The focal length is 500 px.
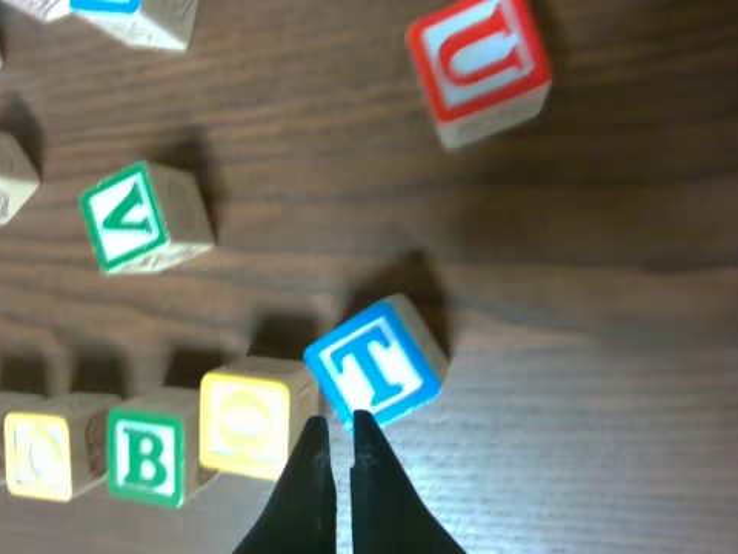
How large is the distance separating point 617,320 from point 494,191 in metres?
0.053

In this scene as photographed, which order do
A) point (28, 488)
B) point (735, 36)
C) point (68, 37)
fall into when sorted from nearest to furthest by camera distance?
point (735, 36) < point (28, 488) < point (68, 37)

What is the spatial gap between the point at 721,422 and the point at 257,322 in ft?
0.480

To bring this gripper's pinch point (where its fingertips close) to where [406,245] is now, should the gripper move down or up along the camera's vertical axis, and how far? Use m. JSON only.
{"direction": "up", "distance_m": 0.045}

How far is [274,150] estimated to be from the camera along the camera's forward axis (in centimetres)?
17.8

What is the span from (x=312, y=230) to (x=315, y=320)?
0.032 meters

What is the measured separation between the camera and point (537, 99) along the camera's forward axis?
5.51 inches

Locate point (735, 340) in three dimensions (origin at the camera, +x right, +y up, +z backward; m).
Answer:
(0.102, -0.018, -0.148)

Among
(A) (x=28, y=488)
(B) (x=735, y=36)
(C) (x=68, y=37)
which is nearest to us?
(B) (x=735, y=36)

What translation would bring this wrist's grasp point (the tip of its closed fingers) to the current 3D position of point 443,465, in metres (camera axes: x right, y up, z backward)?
(0.033, -0.028, -0.073)

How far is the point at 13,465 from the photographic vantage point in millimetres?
172

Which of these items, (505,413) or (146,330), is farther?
(146,330)

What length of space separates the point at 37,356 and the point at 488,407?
187 millimetres

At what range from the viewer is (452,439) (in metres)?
0.166

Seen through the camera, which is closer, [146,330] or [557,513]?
[557,513]

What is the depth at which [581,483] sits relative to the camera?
0.158 m

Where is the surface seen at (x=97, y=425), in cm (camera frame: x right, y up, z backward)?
(-10.2, -5.6, -17.9)

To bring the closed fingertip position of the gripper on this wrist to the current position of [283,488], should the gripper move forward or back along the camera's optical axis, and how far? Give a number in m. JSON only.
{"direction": "back", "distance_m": 0.028}

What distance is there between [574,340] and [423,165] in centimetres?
7.2

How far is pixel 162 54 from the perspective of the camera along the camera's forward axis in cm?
18.7

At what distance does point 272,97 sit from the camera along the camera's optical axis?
17.8cm

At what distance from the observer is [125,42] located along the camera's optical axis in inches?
7.39

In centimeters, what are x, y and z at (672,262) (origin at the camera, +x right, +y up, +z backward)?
(8.7, 0.4, -15.1)

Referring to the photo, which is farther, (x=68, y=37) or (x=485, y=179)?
(x=68, y=37)

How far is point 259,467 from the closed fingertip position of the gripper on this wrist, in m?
0.065

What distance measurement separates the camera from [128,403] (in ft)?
0.547

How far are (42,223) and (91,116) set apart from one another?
0.051 m
